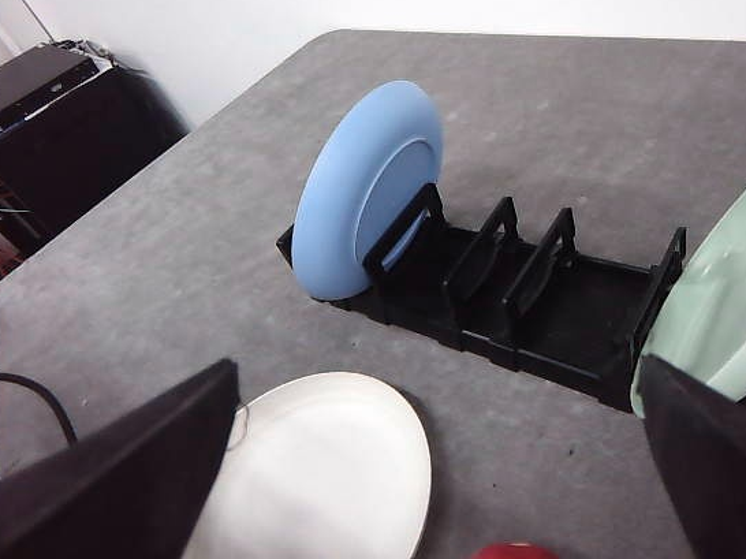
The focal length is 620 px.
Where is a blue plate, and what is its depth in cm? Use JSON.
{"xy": [383, 152], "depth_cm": 46.4}
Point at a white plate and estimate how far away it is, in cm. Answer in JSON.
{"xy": [325, 473], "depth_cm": 45.8}
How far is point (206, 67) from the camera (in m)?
1.458
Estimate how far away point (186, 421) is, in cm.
9.9
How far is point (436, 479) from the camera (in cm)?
43.3
